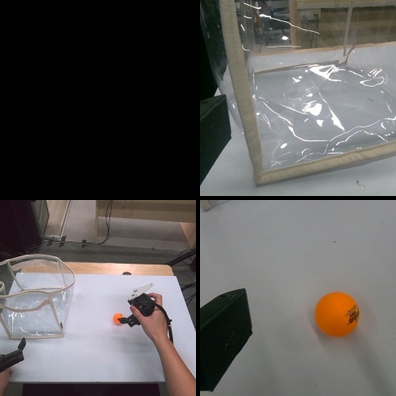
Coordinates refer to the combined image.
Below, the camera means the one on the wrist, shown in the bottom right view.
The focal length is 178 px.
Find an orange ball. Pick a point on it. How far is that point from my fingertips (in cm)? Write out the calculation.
Where the fingertips would meet: pixel (337, 308), depth ≈ 11.2 cm
Orange ball: pixel (337, 312), depth ≈ 14.3 cm
Ahead = object depth − fingertip depth = 14.3 − 11.2 = 3.1 cm
Right of the fingertips ≈ 0.2 cm
Down from the fingertips ≈ 0.6 cm
Distance = √(ahead² + right² + down²) = √(3.1² + 0.2² + 0.6²) = 3.2 cm
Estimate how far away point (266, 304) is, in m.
0.188
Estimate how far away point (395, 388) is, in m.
0.156
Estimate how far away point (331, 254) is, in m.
0.207
